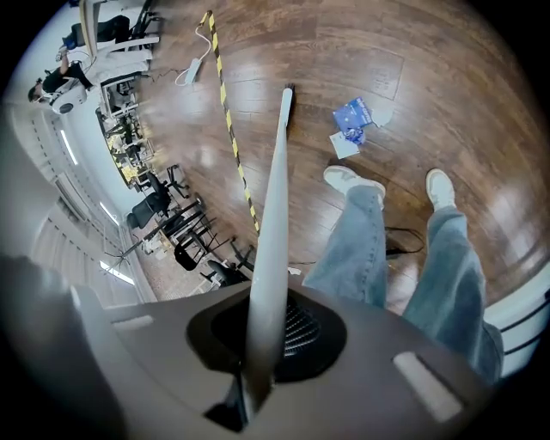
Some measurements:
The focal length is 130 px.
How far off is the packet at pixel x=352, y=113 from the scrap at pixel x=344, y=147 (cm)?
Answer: approx 13.5 cm
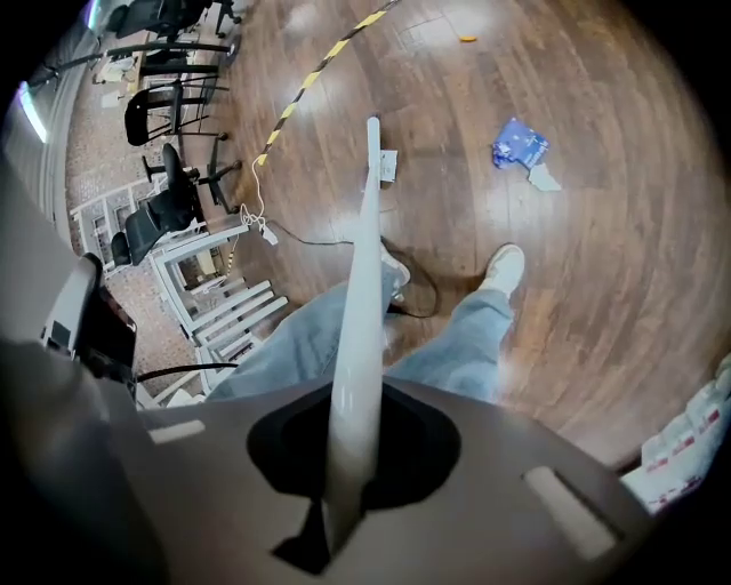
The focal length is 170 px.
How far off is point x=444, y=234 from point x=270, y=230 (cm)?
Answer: approx 106.4 cm
